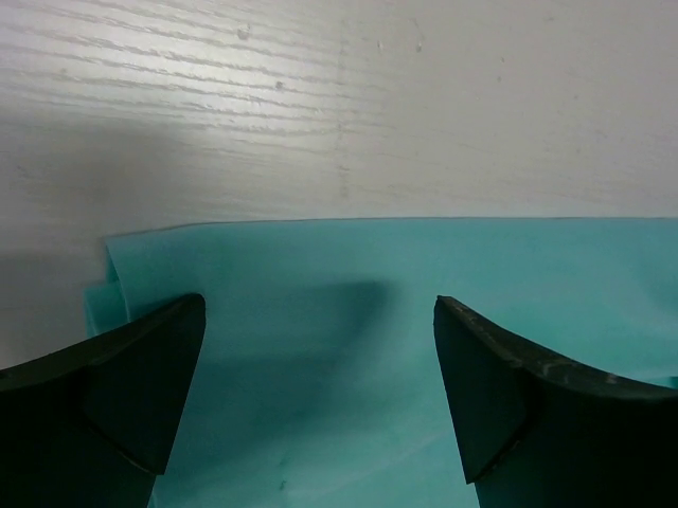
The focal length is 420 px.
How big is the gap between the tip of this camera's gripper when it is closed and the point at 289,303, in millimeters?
17

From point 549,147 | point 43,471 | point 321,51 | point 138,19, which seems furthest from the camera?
point 549,147

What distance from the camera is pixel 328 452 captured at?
0.189 m

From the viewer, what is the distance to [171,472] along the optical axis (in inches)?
6.35

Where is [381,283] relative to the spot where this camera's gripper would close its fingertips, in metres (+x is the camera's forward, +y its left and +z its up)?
(0.027, -0.027, 0.006)

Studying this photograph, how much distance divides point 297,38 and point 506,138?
0.346ft

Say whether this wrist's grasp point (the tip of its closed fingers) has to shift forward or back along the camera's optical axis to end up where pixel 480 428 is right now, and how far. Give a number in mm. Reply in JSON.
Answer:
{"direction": "back", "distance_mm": 48}

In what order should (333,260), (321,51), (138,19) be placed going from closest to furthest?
(138,19)
(321,51)
(333,260)

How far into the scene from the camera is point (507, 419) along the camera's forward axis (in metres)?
0.086

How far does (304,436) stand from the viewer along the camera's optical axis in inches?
7.16

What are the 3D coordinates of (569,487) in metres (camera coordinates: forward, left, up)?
(0.068, -0.039, -0.038)

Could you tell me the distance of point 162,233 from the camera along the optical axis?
5.51 inches

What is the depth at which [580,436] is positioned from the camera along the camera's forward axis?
0.199 ft

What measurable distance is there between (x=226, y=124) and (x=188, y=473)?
135 millimetres

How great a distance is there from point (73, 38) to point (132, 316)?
8.6 cm

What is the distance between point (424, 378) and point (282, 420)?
7.0 centimetres

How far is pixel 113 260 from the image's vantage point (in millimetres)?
135

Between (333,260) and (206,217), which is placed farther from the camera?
(333,260)

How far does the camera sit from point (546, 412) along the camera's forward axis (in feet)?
0.231

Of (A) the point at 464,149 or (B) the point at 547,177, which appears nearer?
(A) the point at 464,149

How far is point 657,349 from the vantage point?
265 millimetres

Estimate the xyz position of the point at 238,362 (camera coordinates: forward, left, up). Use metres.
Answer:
(0.161, 0.036, -0.041)

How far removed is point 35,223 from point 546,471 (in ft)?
0.478

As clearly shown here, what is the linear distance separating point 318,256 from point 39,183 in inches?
3.69

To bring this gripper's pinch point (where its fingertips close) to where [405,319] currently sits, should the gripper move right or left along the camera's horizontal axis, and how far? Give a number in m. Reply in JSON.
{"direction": "right", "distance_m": 0.038}

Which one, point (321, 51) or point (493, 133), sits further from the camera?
point (493, 133)

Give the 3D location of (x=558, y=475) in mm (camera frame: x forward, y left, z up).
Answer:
(69, -38, -36)
